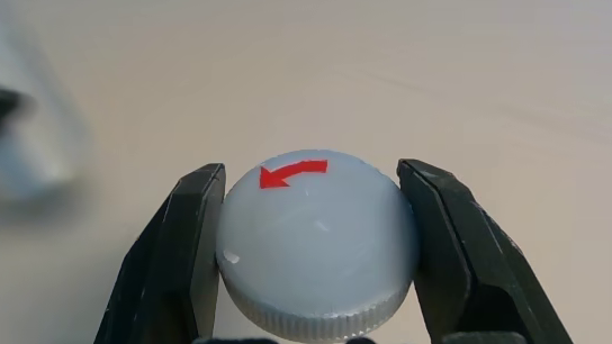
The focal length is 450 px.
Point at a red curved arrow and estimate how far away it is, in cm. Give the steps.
Pixel: (294, 172)
Opposite edges: (259, 179), (327, 168)
Apparent size = sqrt((327 - 259)^2 + (179 - 168)^2) = 69 px
Real size ≈ 1.8 cm
Distance = focal length * real size / apparent size = 450 * 1.8 / 69 = 11.7 cm
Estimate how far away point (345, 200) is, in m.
0.11
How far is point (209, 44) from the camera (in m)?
0.51
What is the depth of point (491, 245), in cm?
8.5
